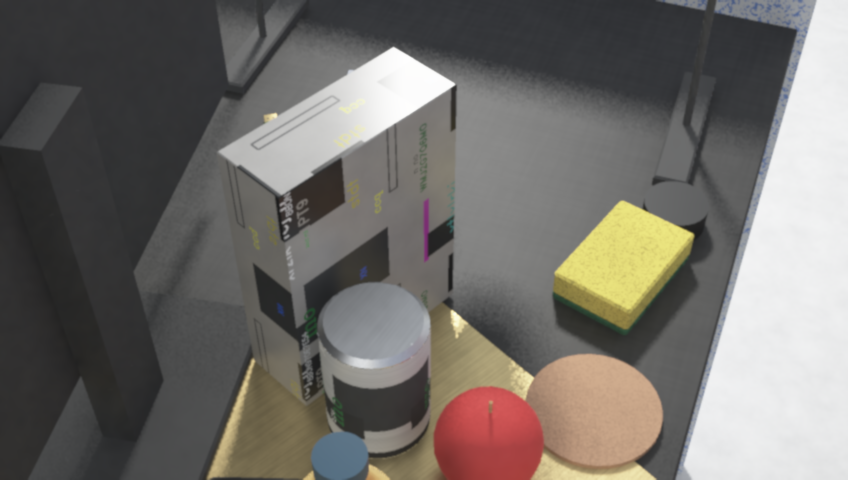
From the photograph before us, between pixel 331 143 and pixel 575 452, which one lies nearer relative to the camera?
pixel 331 143

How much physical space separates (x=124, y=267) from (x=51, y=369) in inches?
3.08

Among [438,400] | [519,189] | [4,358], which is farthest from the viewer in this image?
[519,189]

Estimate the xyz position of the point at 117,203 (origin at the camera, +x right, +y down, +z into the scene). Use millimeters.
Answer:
(-209, -25, 768)

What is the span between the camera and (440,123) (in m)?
0.758

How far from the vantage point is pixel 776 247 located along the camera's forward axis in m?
2.079

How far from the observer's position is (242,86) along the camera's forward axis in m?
1.074

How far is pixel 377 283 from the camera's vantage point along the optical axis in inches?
29.83

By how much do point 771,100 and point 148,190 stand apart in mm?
596

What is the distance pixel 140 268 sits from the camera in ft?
3.025

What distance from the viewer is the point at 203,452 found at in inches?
30.81

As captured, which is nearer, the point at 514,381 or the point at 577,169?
the point at 514,381

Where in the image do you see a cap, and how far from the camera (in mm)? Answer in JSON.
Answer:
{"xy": [678, 205], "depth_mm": 939}

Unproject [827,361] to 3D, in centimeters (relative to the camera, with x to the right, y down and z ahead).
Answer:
(67.8, 20.4, 189.2)

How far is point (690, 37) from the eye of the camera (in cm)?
114.3

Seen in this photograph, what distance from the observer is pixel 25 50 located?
2.030ft

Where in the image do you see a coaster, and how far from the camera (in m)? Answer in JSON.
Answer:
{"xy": [595, 411], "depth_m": 0.812}

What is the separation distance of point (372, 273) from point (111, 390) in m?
0.193

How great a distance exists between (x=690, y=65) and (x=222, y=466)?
0.614 metres
